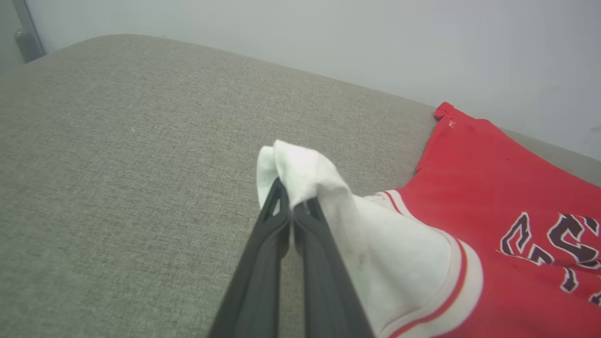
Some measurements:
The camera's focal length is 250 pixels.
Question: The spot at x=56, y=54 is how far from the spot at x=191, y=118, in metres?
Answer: around 0.235 metres

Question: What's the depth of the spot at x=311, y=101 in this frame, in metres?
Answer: around 0.314 metres

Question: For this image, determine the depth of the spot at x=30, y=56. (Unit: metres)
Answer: around 0.581 metres

